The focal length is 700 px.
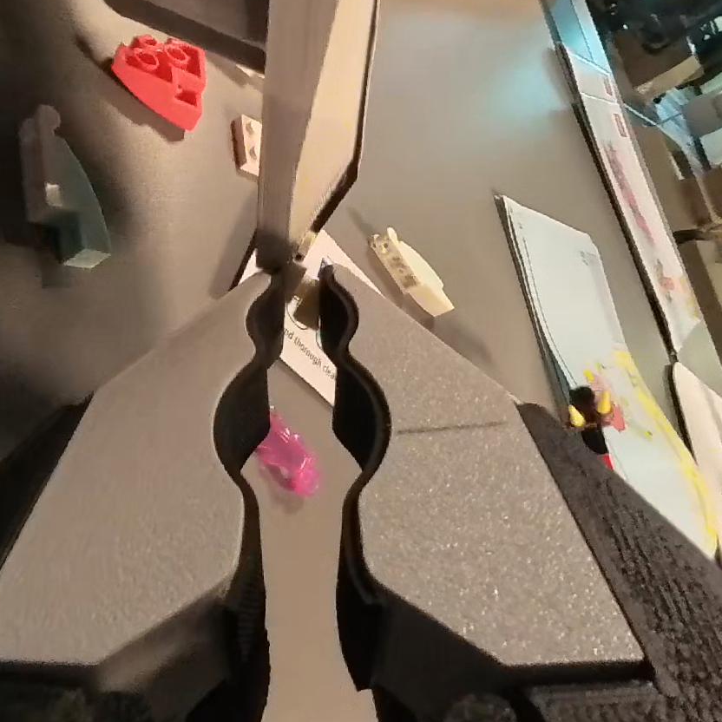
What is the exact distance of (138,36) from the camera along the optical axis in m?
0.170

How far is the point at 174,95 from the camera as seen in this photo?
6.52 inches

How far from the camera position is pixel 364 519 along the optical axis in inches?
3.16

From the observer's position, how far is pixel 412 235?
256 mm

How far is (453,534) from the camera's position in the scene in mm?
79

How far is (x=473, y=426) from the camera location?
9.4 cm

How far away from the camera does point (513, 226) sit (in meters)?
0.330

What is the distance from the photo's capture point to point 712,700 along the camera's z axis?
0.065 metres
